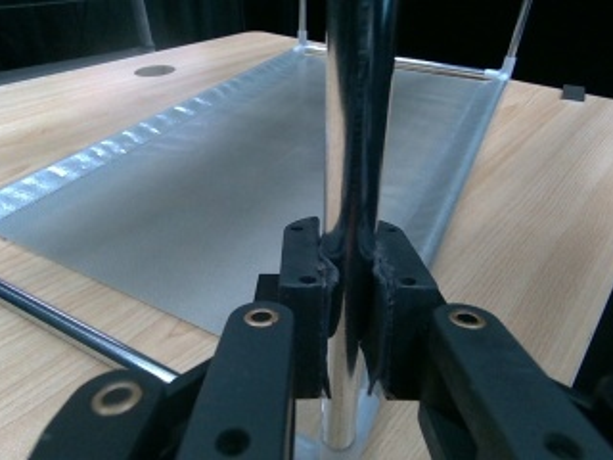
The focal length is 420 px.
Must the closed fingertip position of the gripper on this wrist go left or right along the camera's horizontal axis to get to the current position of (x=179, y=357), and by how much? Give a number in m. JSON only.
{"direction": "left", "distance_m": 0.062}

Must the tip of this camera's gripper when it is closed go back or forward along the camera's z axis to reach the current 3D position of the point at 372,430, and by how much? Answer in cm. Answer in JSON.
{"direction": "forward", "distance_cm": 3.4}

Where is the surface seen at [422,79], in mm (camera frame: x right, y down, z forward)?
(137, -178, 493)

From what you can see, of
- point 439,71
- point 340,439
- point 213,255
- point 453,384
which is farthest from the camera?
point 439,71

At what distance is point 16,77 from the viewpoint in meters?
1.473

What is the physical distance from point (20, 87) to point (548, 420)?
59.1 cm

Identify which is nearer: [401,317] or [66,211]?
[401,317]

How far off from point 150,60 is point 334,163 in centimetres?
57.9

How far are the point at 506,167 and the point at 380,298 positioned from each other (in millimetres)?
276

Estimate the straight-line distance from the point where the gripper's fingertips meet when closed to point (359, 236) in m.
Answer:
0.031

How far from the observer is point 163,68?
0.531 meters

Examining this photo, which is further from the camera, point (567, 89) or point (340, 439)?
point (567, 89)

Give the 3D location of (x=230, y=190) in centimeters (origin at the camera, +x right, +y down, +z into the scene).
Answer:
(-5.2, -2.7, 28.7)

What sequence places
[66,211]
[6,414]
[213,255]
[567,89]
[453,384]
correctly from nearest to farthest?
[453,384] < [6,414] < [213,255] < [66,211] < [567,89]

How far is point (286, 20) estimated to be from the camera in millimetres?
1428

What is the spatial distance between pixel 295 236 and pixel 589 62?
97.0cm

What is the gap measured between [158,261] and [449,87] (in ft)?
1.267

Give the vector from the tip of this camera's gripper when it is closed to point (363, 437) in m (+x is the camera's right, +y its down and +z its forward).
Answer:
(0.012, 0.064, 0.029)

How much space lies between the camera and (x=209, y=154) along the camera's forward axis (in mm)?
333

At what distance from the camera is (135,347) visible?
18.0 centimetres

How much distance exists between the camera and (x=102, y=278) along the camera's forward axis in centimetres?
21.5

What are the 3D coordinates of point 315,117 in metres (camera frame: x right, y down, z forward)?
(0.008, -0.107, 0.397)

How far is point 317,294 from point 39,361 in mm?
156

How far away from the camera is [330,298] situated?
0.277ft

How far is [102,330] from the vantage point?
18.7cm

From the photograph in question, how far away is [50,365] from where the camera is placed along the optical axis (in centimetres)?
17.2

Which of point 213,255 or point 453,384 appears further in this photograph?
point 213,255
